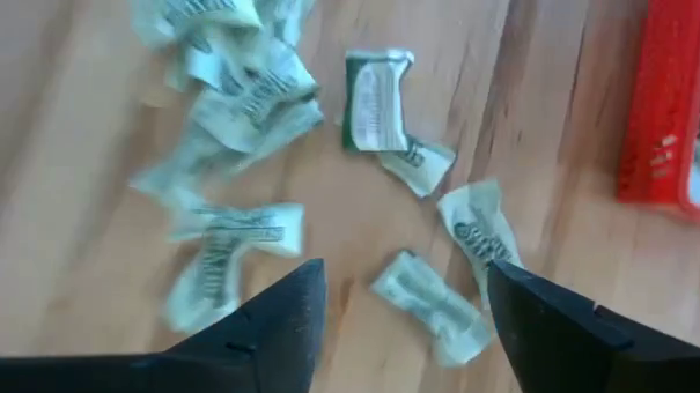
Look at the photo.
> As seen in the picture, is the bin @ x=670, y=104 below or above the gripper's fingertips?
above
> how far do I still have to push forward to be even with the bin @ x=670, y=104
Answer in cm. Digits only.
7.2
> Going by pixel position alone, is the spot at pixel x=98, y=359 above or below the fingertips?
below
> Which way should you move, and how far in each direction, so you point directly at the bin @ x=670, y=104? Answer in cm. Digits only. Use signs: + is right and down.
(11.8, -4.2)
